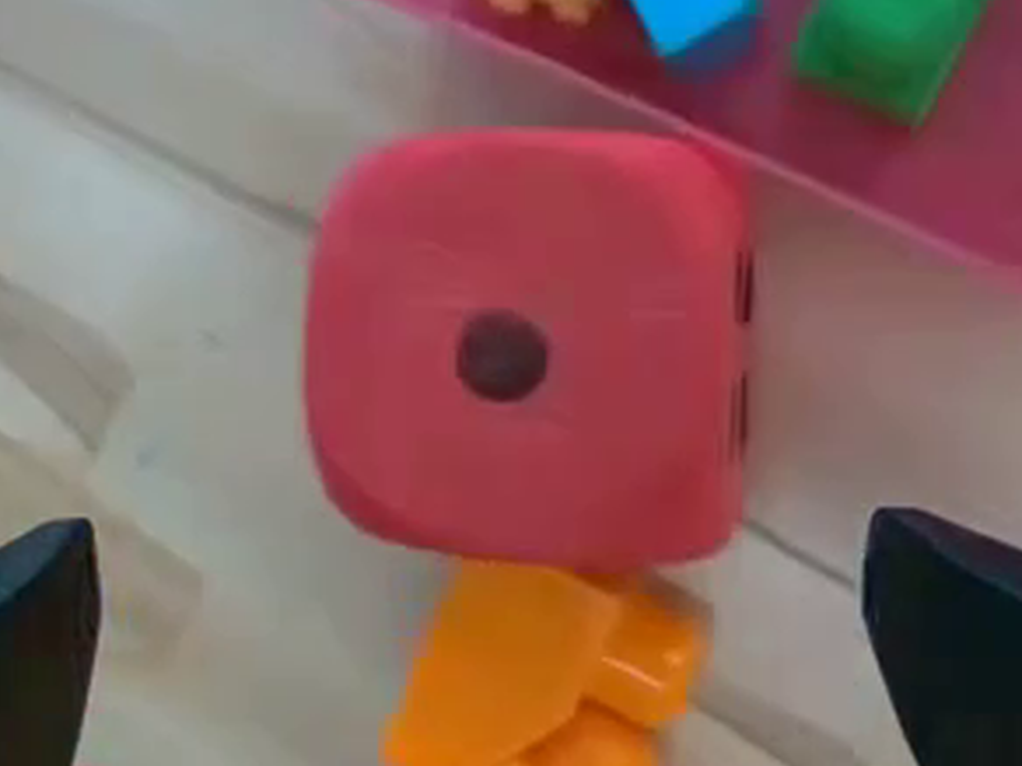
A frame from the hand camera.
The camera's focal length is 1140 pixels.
Question: How wide is the red die located at [526, 341] from the gripper's point of view?
Answer: approximately 0.081 m

